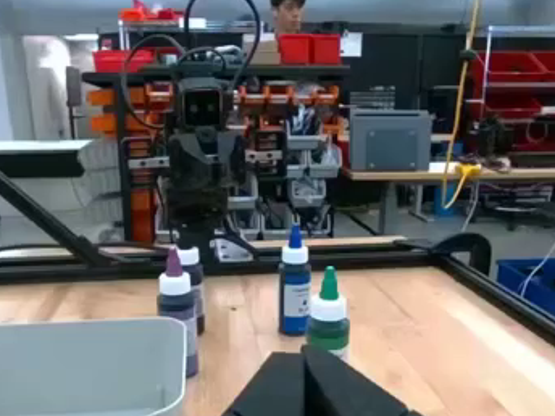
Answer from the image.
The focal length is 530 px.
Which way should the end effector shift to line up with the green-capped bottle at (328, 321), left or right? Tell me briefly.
Right, as far as I can tell.
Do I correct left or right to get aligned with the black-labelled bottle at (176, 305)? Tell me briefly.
Left for the black-labelled bottle at (176, 305).
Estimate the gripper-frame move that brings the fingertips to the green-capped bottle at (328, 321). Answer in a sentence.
The fingertips will meet the green-capped bottle at (328, 321) after a gripper-frame move of 2.0 inches right, 4.8 inches down and 10.7 inches forward.
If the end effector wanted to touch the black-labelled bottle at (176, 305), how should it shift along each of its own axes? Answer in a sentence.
It's 3.0 inches left, 5.3 inches down and 13.1 inches forward in the gripper's frame.
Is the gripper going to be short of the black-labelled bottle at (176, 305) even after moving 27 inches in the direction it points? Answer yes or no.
no
